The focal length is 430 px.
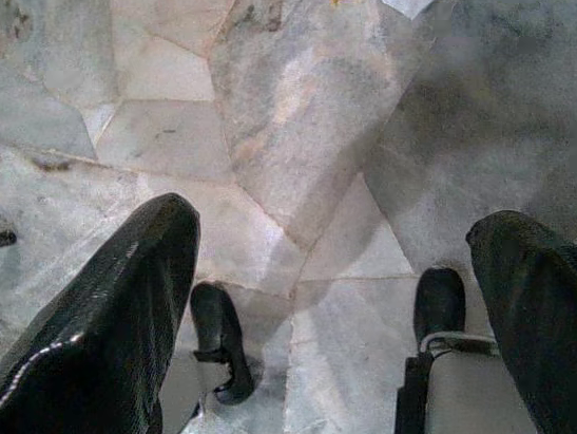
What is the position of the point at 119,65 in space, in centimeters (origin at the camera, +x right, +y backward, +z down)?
(-28.5, -72.8, -25.5)

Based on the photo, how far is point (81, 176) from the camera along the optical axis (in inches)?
29.35

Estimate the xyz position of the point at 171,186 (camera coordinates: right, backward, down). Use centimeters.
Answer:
(-19.1, -70.5, -5.0)

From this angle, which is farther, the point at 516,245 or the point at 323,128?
the point at 323,128

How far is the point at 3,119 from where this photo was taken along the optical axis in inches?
30.76

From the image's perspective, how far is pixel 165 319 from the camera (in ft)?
0.266

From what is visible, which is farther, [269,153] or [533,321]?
[269,153]

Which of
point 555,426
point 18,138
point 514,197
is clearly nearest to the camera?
point 555,426

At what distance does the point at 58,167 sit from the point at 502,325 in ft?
2.664

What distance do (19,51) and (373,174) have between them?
66.7cm

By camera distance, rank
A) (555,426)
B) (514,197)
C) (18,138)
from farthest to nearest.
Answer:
(18,138) > (514,197) > (555,426)

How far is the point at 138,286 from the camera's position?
0.068 meters

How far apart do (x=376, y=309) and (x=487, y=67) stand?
0.385 m

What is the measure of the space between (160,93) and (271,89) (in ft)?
0.622

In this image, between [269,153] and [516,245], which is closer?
[516,245]

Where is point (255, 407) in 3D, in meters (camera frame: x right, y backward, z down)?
(-0.051, -0.674, 0.301)

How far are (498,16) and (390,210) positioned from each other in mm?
311

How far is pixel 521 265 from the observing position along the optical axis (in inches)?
3.10

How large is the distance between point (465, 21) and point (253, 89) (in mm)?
326

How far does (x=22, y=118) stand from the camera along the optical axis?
2.534 ft

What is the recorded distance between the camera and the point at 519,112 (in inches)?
23.13

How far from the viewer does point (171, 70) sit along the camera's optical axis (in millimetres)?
705

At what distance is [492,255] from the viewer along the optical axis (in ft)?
0.299
